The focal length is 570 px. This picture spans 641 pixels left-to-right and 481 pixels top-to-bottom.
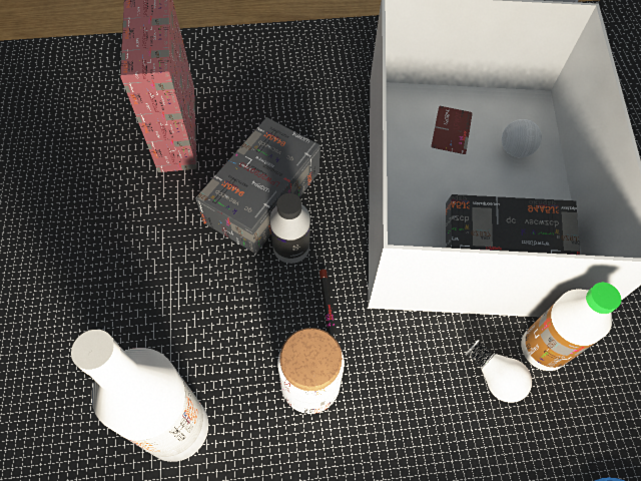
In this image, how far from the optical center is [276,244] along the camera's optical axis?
0.75m

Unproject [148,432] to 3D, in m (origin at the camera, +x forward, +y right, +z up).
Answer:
(0.509, -0.153, -0.170)

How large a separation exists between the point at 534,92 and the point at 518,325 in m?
0.41

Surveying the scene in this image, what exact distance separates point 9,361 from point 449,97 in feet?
2.42

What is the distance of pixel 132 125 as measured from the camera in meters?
0.89

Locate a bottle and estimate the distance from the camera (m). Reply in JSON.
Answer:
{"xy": [141, 397], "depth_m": 0.476}

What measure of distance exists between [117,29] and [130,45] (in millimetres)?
1806

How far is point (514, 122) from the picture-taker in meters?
0.84

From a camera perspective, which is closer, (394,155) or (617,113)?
(617,113)

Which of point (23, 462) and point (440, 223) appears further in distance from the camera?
point (440, 223)

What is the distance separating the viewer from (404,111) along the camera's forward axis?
35.83 inches

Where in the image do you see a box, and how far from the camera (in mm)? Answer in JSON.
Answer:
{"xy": [512, 224], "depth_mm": 761}

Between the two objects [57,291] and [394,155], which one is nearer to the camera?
[57,291]

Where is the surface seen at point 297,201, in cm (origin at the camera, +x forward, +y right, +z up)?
(69.6, -2.7, 4.7)

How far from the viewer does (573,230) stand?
0.76 m

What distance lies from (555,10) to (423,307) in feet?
1.50

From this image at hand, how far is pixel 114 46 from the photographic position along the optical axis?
3.175 ft

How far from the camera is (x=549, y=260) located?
610 millimetres

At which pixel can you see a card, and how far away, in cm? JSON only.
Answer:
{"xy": [452, 129], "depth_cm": 89.4}

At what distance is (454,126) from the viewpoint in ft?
2.94
